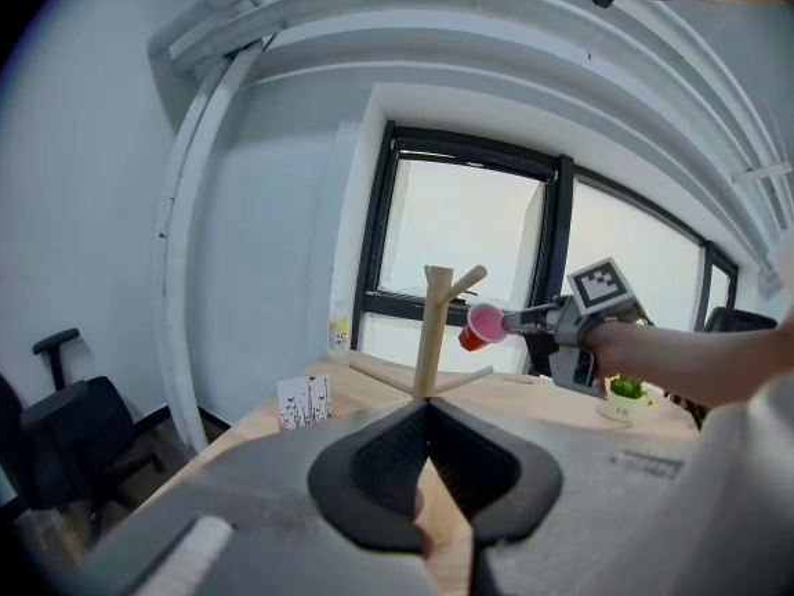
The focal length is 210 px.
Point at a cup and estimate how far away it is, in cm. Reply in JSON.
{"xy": [485, 329], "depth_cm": 32.2}
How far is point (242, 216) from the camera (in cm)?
70.4
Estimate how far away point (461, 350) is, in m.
1.023
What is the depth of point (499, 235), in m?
0.983
